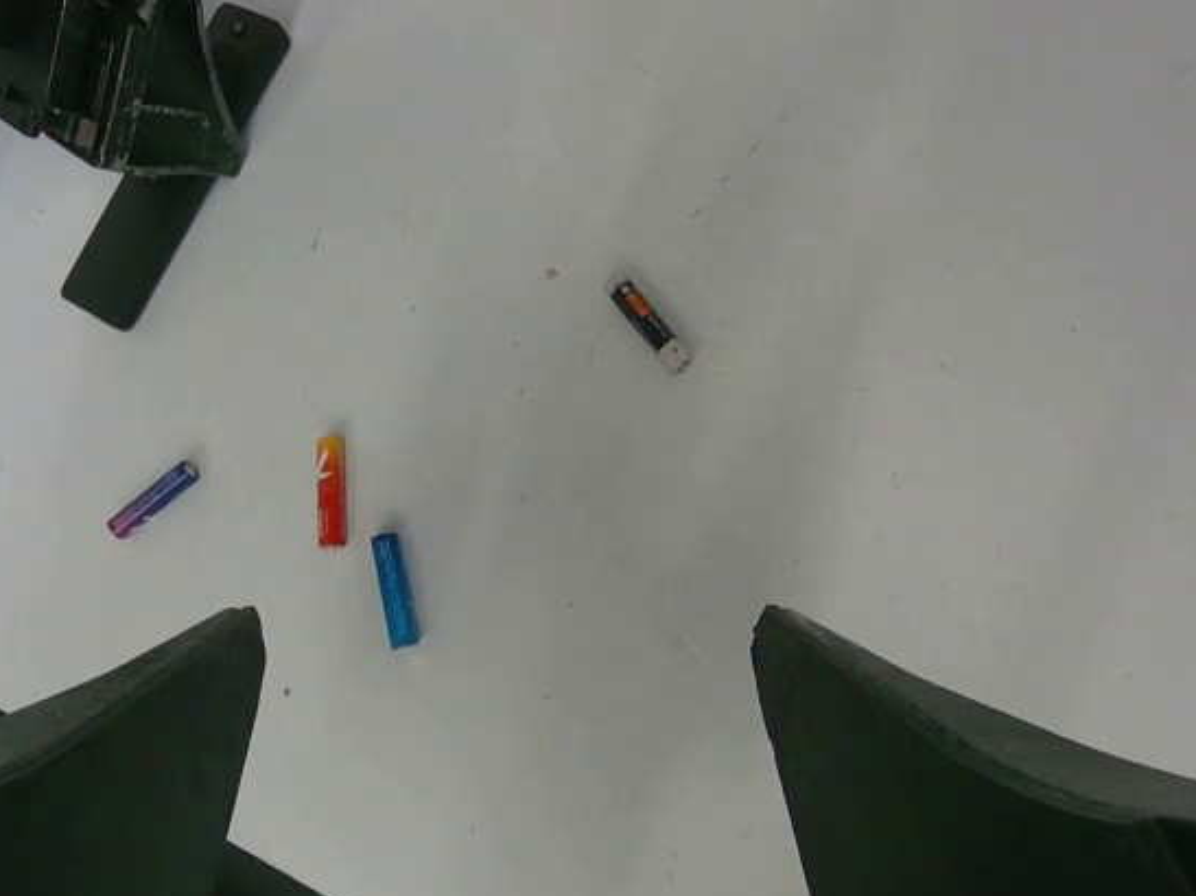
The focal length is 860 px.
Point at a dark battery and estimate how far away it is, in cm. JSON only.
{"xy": [626, 296], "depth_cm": 30.6}
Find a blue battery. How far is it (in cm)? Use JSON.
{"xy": [399, 602], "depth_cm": 31.6}
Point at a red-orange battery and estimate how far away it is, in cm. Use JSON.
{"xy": [331, 446], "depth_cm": 33.4}
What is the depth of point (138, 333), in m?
0.377
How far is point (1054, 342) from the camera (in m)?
0.271
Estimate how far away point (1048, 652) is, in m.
0.260
